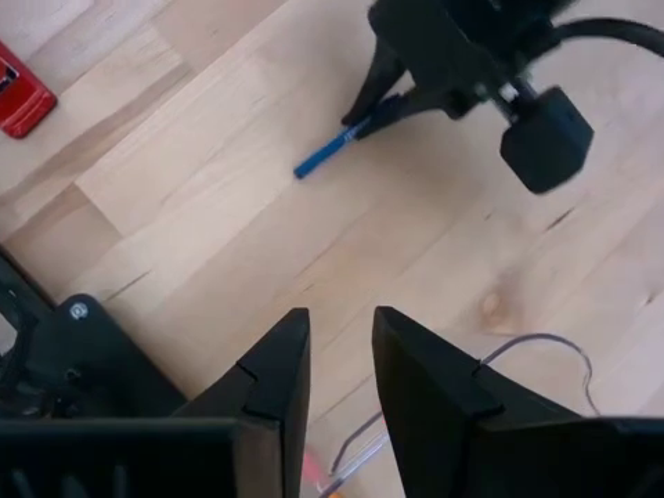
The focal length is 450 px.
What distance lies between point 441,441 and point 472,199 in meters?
0.277

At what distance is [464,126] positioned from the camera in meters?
0.321

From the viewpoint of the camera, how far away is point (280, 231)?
297 mm

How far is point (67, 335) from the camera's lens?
0.248m

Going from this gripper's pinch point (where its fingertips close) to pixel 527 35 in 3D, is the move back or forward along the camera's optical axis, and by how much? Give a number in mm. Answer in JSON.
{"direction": "forward", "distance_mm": 87}

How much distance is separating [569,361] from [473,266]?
0.097 metres

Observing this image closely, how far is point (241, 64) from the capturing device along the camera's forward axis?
296 mm

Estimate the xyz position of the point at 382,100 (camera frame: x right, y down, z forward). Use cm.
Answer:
(3.2, -9.6, 29.2)

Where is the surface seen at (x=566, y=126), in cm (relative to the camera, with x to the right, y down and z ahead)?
(11.0, -5.8, 21.9)

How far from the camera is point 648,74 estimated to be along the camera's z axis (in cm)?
34.7

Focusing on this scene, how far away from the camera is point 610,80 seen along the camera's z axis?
342mm

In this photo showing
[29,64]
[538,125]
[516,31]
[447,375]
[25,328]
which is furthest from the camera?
[29,64]

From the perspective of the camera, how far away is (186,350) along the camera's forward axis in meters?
0.283

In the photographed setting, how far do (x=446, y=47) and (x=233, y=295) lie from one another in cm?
18.8

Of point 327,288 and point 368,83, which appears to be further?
point 327,288

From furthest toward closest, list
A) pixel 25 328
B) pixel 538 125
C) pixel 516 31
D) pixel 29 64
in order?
pixel 29 64 > pixel 25 328 > pixel 538 125 > pixel 516 31

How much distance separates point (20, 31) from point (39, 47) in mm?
16

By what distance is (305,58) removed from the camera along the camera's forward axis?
0.997 feet

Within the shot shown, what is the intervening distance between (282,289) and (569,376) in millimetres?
212

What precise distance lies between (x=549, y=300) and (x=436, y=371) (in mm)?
288

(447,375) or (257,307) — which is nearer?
(447,375)

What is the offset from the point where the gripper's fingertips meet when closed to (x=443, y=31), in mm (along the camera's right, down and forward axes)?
(45, -112, 83)

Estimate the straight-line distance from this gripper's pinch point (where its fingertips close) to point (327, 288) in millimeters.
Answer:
191

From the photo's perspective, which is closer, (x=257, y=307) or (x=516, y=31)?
(x=516, y=31)

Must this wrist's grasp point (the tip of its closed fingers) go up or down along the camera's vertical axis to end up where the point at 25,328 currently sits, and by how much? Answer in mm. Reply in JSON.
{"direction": "down", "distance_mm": 26}

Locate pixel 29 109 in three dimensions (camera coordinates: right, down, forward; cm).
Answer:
(-18.8, -8.7, 26.4)

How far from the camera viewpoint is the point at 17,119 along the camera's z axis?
0.262 meters
